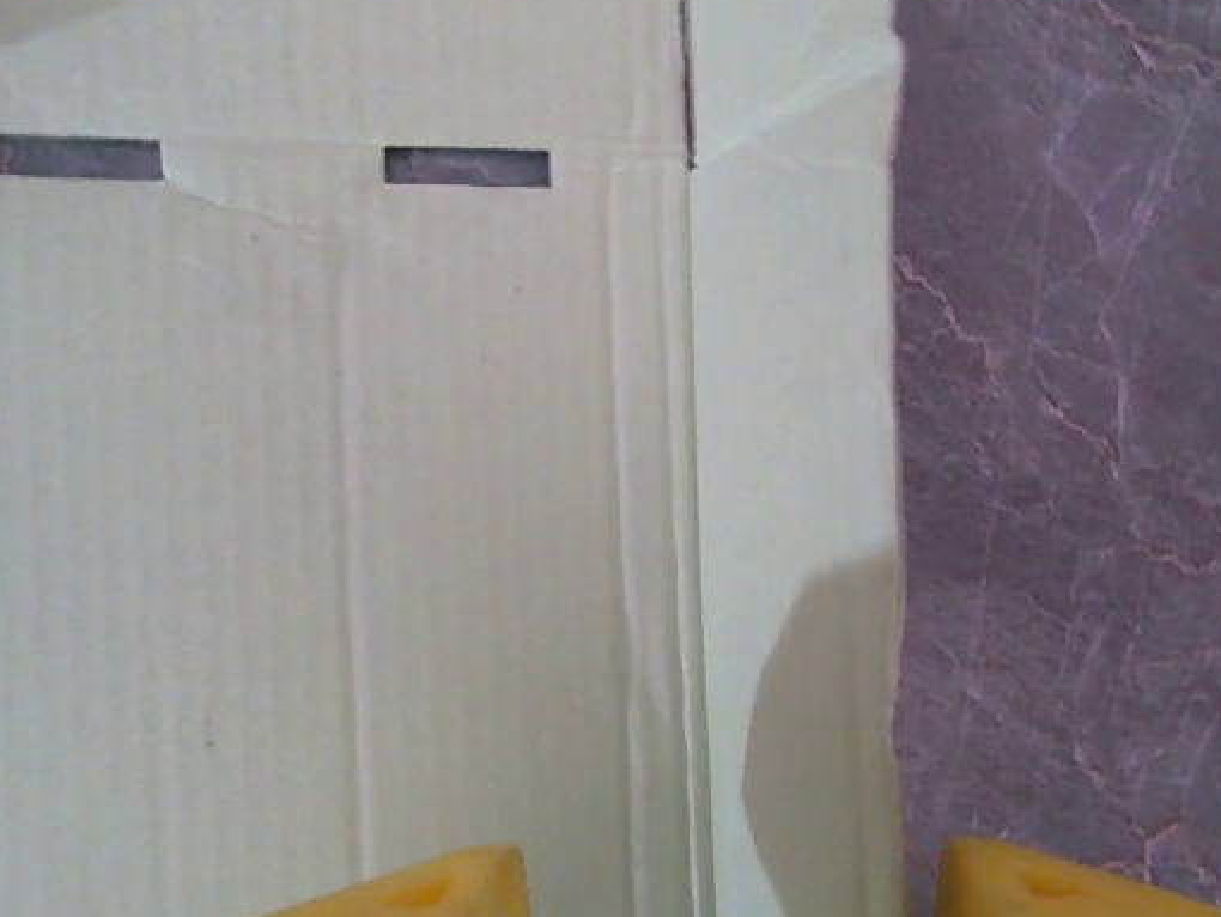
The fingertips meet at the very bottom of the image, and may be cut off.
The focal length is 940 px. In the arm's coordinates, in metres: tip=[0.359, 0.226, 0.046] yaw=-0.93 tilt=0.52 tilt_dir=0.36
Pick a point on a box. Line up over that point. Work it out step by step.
Box: at (427, 489)
Where the gripper would land: (697, 813)
Error right in the picture ~ -0.033 m
Error up in the picture ~ 0.041 m
Picture right, in the arm's axes = (cos(yaw), sin(yaw)) = (cos(-0.93), sin(-0.93)) = (0.598, -0.802)
Picture up, in the arm's axes = (-sin(yaw), cos(yaw)) = (0.802, 0.598)
Move = error right * picture right + error up * picture up = -0.033 * (0.598, -0.802) + 0.041 * (0.802, 0.598) = (0.013, 0.051) m
New position = tip + move = (0.359, 0.226) + (0.013, 0.051) = (0.372, 0.277) m
Length of the move = sqrt(0.013**2 + 0.051**2) = 0.053 m
Lined up before moving (within 0.02 m)? 0.053 >= 0.02, so no
